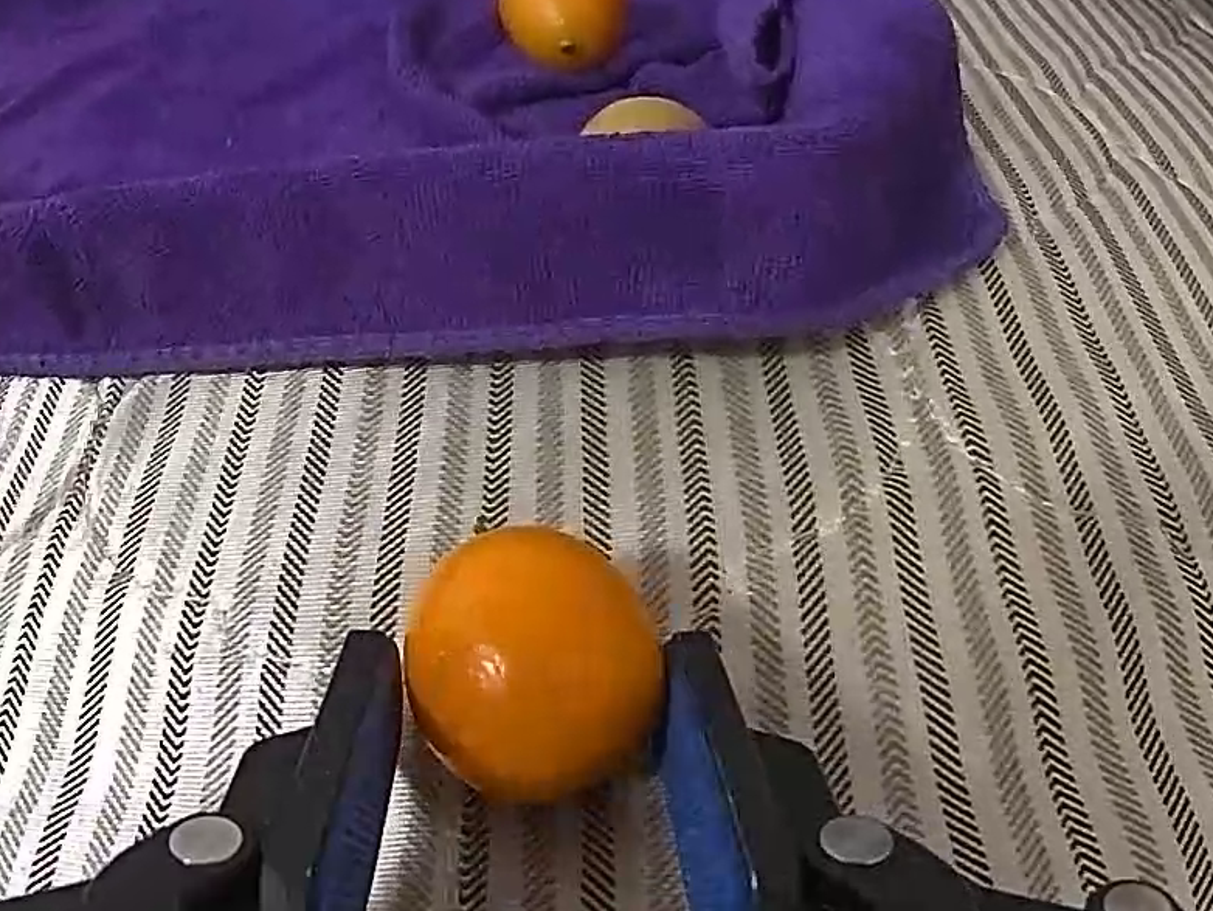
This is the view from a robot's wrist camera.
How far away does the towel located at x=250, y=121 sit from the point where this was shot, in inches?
Maybe 9.0 in.
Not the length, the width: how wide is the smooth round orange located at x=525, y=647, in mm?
My estimate is 30 mm.
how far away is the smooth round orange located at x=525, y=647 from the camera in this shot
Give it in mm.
Somewhere near 105 mm.
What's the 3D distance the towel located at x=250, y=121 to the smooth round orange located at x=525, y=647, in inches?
About 6.9 in.
